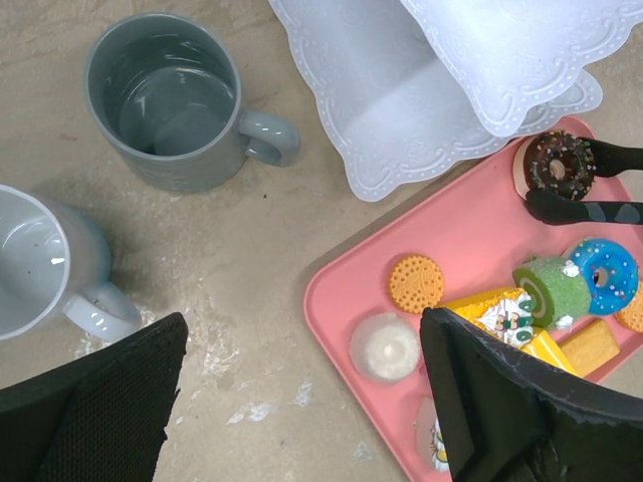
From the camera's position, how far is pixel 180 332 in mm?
140

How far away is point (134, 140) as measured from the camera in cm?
32.0

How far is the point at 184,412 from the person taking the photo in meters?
0.33

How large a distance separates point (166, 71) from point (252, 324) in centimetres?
19.9

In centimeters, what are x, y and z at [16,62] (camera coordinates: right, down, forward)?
(-22.5, -13.1, 32.2)

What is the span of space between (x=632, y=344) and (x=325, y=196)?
0.31m

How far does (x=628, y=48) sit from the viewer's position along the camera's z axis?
0.40 m

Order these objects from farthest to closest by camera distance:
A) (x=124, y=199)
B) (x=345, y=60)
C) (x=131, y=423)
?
(x=345, y=60), (x=124, y=199), (x=131, y=423)

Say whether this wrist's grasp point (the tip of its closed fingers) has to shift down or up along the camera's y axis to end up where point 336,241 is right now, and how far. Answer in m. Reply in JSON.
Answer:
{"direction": "up", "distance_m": 0.026}

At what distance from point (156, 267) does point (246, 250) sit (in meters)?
0.07

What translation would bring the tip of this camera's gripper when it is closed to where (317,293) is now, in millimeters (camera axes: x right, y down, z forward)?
(1, 16, 198)

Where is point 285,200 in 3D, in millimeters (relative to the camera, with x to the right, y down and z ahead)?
(-28, -32, 347)

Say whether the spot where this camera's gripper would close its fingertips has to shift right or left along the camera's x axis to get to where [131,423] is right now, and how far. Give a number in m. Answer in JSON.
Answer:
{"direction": "left", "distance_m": 0.042}

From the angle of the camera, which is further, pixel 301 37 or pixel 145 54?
pixel 301 37

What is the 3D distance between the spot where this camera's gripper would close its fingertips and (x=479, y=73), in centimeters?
17.3

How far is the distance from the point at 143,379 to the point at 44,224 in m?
0.26

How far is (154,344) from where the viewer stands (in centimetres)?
11.9

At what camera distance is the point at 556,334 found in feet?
1.23

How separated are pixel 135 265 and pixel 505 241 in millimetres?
305

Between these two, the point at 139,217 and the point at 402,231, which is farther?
the point at 402,231

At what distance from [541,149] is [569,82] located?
127 millimetres

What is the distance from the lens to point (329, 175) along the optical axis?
1.160ft

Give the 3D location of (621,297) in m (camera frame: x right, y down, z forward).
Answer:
(0.253, 0.048, 0.353)

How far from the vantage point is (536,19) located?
0.25 m

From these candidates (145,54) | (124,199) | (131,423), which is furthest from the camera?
(124,199)

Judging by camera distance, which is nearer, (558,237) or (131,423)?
(131,423)

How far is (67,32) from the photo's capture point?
32.8cm
